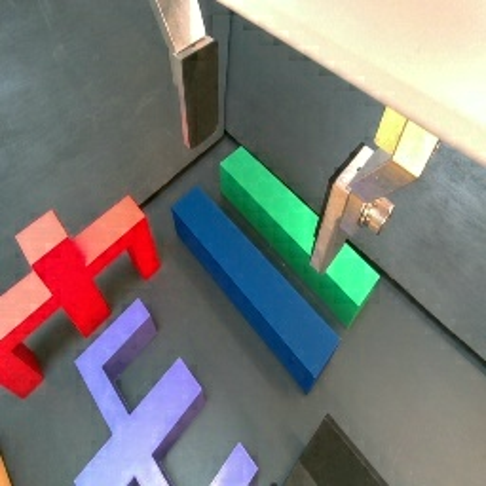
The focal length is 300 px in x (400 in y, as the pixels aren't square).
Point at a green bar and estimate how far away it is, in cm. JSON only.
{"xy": [287, 223], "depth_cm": 31.9}
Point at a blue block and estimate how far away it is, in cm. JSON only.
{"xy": [302, 342], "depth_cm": 25.8}
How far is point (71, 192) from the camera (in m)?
0.330
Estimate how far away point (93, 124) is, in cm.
33.9
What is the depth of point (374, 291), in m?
0.323
